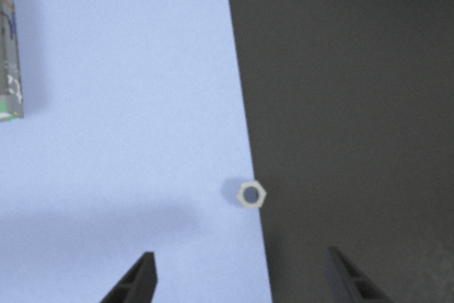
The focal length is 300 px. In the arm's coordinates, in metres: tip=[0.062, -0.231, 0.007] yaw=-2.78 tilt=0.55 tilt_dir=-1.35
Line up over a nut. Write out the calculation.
Nut: at (256, 187)
Where the gripper would land: (233, 249)
Error right in the picture ≈ 0.012 m
Error up in the picture ≈ 0.029 m
Picture right, in the arm's axes = (cos(yaw), sin(yaw)) = (cos(-2.78), sin(-2.78)) = (-0.935, -0.354)
Picture up, in the arm's axes = (-sin(yaw), cos(yaw)) = (0.354, -0.935)
Move = error right × picture right + error up × picture up = 0.012 × (-0.935, -0.354) + 0.029 × (0.354, -0.935) = (-0.001, -0.031) m
Goal = tip + move = (0.062, -0.231) + (-0.001, -0.031) = (0.061, -0.262) m
Distance to move = √((-0.001)² + (-0.031)²) = 0.031 m
Already lined up (within 0.02 m)? 0.031 ≥ 0.02, so no
